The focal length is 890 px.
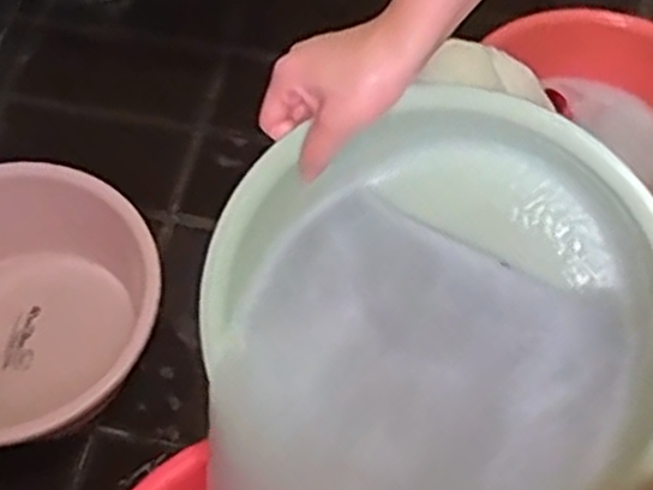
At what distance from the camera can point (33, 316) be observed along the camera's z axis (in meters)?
1.14

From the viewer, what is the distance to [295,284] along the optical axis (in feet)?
2.08

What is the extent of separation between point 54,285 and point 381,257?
63.4 cm

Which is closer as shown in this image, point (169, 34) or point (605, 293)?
point (605, 293)

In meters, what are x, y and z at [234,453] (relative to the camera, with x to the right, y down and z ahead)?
(-0.063, 0.142, 0.607)

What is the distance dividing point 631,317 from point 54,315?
76.7 cm

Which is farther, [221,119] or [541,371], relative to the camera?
[221,119]

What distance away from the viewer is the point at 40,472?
1.06m

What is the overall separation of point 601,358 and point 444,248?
0.14 metres

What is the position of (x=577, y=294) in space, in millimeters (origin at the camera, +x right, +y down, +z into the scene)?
(175, 35, 627)

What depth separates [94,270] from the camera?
1120 mm

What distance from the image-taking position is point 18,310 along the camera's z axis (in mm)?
1142

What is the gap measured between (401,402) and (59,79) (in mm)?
962

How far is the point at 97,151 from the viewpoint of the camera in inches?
54.71

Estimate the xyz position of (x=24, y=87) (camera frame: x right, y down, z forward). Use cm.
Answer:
(-45.3, -23.6, 133.4)

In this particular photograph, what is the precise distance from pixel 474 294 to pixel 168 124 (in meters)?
0.91

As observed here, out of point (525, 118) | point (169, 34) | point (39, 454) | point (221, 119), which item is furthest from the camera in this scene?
point (169, 34)

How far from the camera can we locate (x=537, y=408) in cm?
59.0

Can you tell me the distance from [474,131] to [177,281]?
2.103ft

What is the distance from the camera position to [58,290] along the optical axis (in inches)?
45.23

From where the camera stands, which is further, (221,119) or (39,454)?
(221,119)

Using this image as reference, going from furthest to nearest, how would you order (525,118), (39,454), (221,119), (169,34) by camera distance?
(169,34) → (221,119) → (39,454) → (525,118)

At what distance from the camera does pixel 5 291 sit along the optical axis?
1.15 metres
